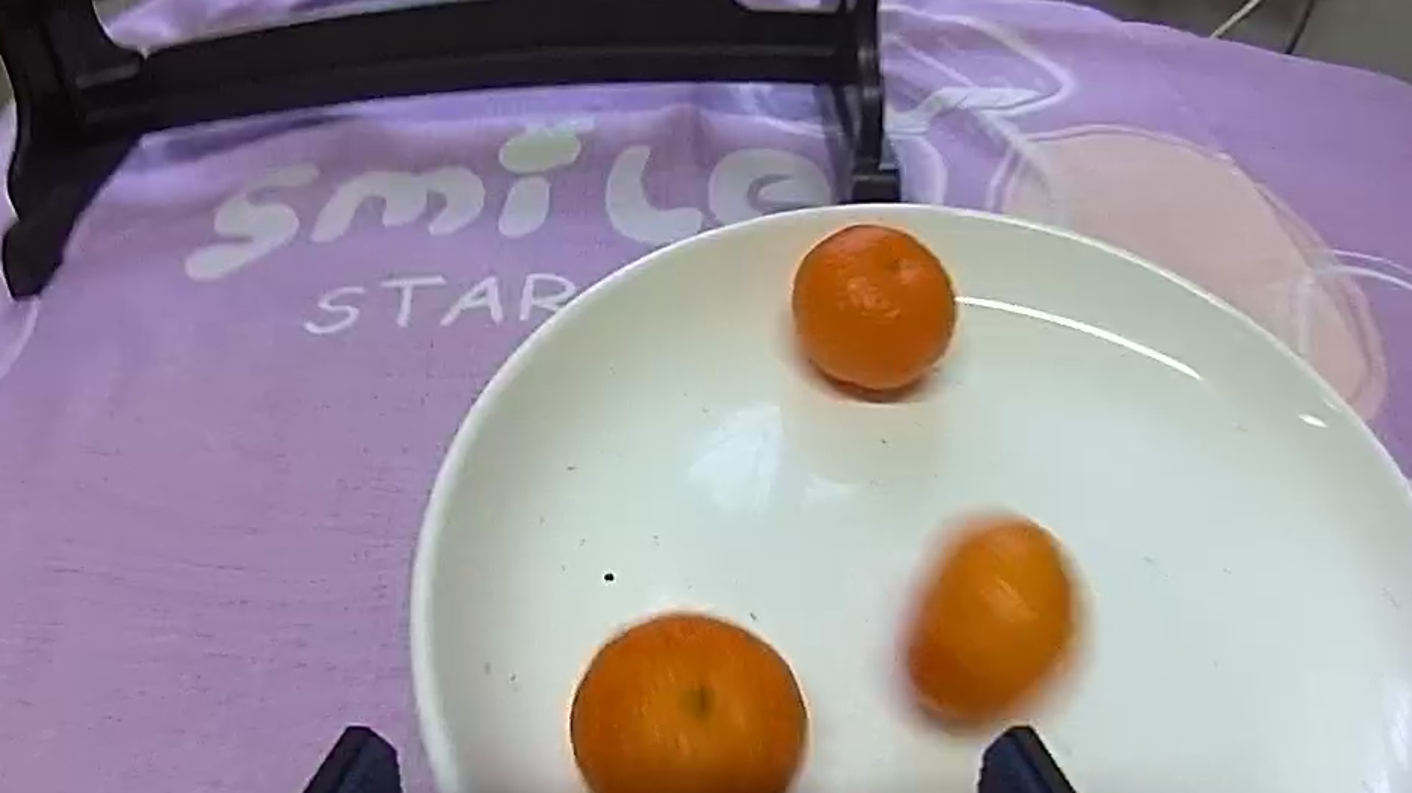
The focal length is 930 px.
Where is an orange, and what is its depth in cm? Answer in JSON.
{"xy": [687, 721], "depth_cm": 16.2}
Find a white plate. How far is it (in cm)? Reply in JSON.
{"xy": [1267, 700], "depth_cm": 19.6}
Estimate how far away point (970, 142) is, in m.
0.345
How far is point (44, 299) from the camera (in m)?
0.303
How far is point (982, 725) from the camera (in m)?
0.198
